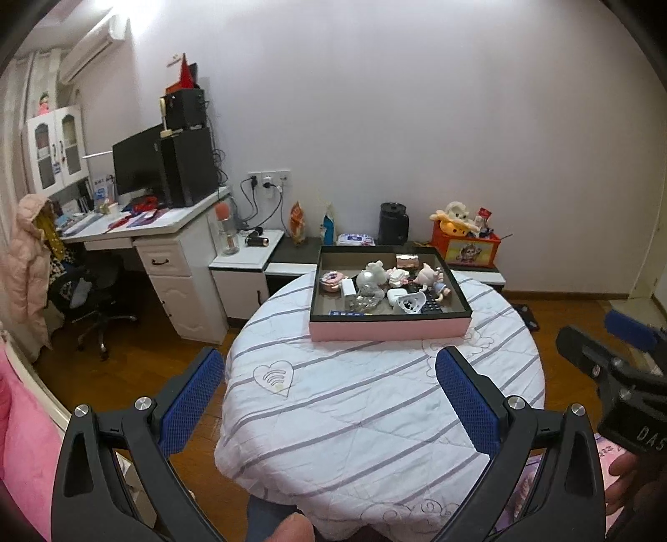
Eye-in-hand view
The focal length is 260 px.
Q: i need the depth for pixel 436,71
A: 87.2 cm
Q: I want to know how far the pink case is from the camera.
A: 55.6 cm
Q: Where in the image do you see a doll, and how far from the camera (in centimeters)?
A: 432,277, 48.9 cm
Q: Point to the striped white cloth.
A: 367,400
Q: Estimate the distance from the camera to pixel 222,185.
A: 134.5 cm
